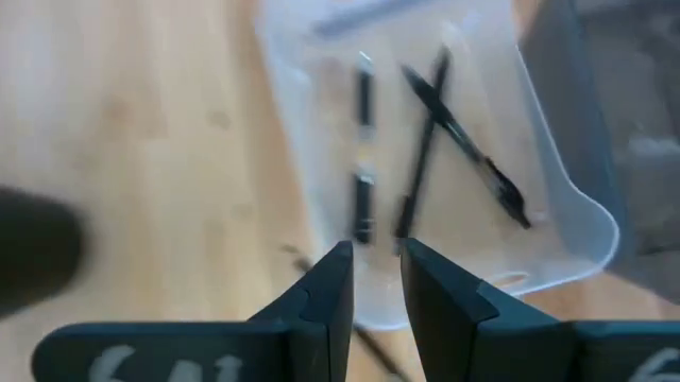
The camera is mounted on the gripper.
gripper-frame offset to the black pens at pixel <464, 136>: right by 79 mm, then up by 9 mm, then forward by 158 mm
